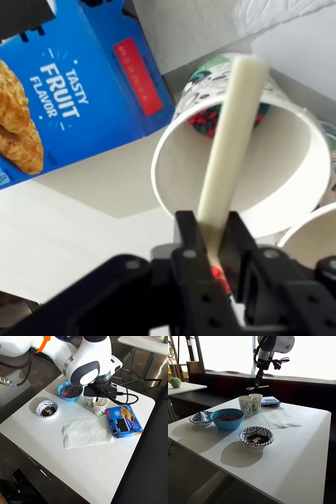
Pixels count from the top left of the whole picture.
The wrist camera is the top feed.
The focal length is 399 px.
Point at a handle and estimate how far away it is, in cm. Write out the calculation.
Location: (234, 135)
Opposite edges: (210, 155), (242, 163)
Apparent span = √((242 − 210)² + (163 − 155)²) = 33 px
Actual span ≈ 1.2 cm
Depth = focal length × actual span / apparent span = 399 × 1.2 / 33 = 14.5 cm
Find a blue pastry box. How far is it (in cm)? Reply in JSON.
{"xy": [86, 86], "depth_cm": 26.0}
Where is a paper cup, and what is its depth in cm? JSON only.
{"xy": [293, 158], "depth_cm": 23.3}
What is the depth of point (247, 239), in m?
0.142
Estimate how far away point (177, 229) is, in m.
0.155
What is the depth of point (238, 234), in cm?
14.6
